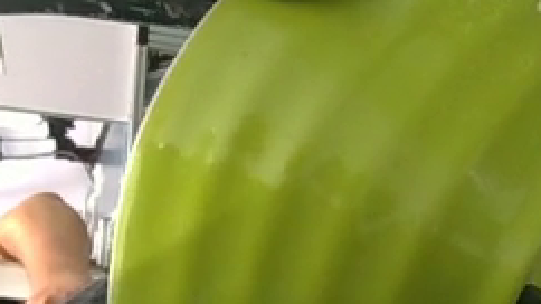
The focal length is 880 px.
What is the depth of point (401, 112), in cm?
11.2
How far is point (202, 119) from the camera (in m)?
0.112
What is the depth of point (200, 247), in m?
0.112
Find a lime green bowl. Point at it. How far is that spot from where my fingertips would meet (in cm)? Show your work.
Where the fingertips would meet: at (318, 298), depth: about 14.9 cm
Lime green bowl: at (381, 153), depth: about 10.9 cm
Ahead = object depth - fingertip depth = 10.9 - 14.9 = -4.0 cm
Right of the fingertips: about 0.8 cm
Down from the fingertips: about -2.3 cm
Total distance = sqrt(ahead^2 + right^2 + down^2) = sqrt((-4.0)^2 + 0.8^2 + (-2.3)^2) = 4.7 cm
